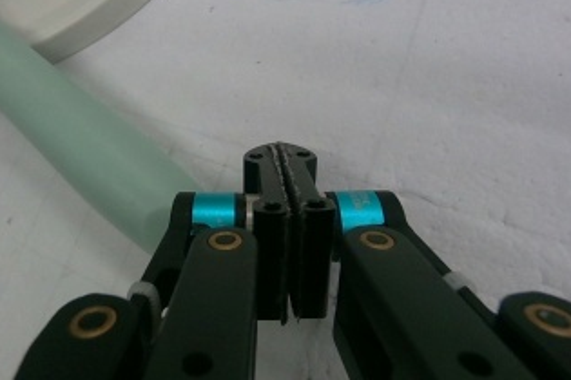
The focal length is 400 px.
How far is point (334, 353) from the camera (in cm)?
9.9
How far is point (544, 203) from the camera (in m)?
0.10
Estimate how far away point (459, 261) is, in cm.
9.7
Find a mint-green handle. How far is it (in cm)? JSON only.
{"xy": [111, 163], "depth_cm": 11.6}
